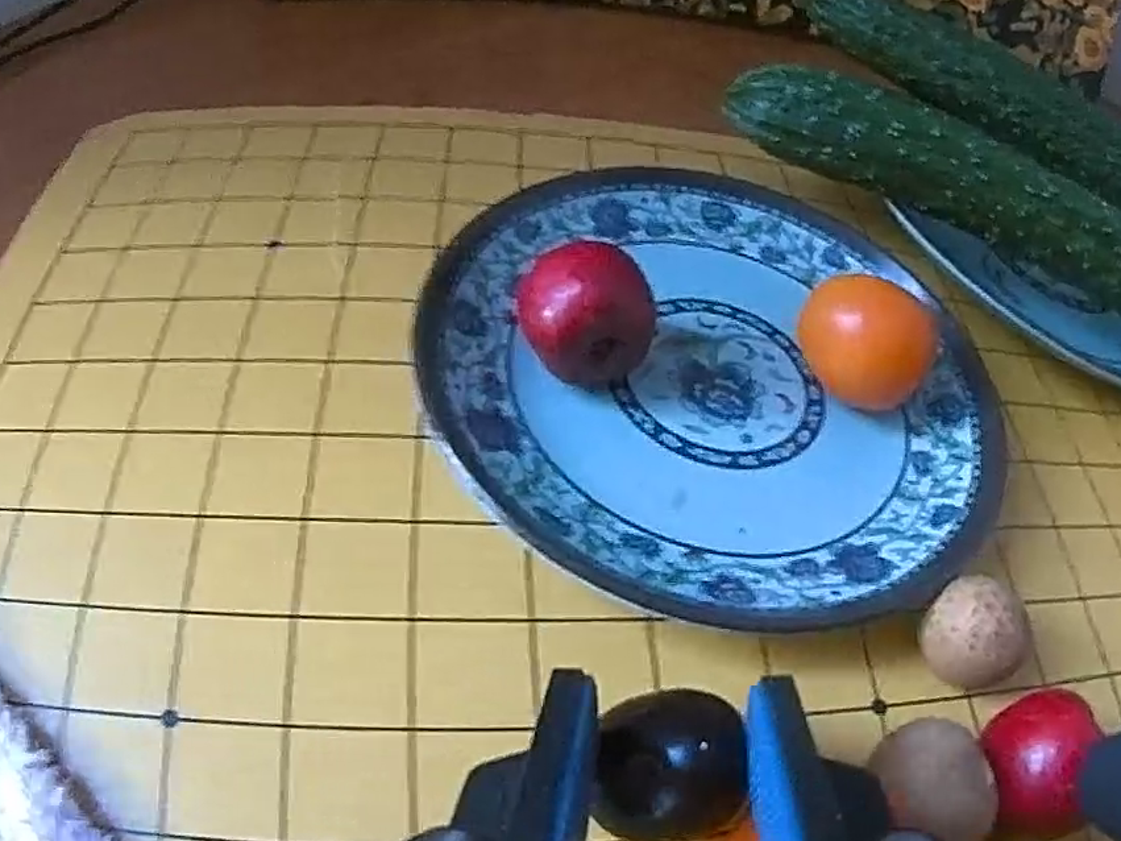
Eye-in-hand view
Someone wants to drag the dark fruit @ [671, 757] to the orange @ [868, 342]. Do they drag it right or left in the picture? right
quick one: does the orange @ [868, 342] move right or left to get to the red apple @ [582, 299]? left
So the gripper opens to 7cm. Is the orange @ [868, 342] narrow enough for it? yes
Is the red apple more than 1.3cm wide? yes
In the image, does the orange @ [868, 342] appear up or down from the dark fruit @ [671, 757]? up
